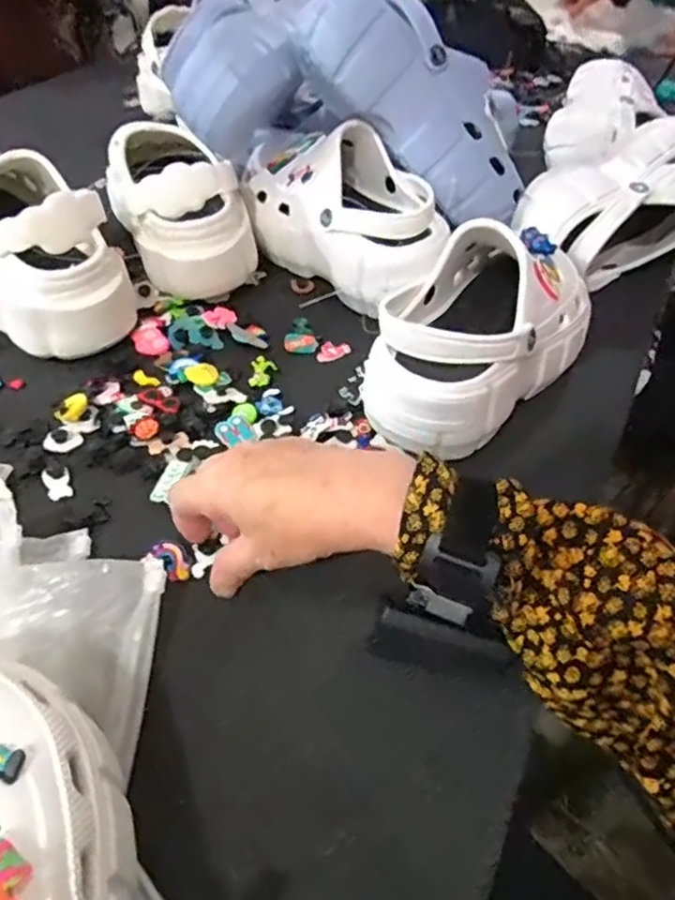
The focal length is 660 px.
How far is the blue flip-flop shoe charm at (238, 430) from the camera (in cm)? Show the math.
Edges: (215, 436), (252, 426)
True size: about 2.7 cm
Apparent size = sqrt((252 - 215)^2 + (436 - 426)^2) = 38 px
Depth = focal length * true size / apparent size = 660 * 2.7 / 38 = 46.9 cm
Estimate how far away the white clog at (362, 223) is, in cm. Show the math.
Edges: (275, 133), (421, 278)
True size: about 18.1 cm
Apparent size = sqrt((421 - 275)^2 + (278 - 133)^2) = 206 px
Depth = focal length * true size / apparent size = 660 * 18.1 / 206 = 58.0 cm
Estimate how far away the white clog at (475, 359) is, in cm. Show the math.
Edges: (374, 431), (560, 249)
True size: about 18.7 cm
Apparent size = sqrt((560 - 374)^2 + (431 - 249)^2) = 260 px
Depth = focal length * true size / apparent size = 660 * 18.7 / 260 = 47.5 cm
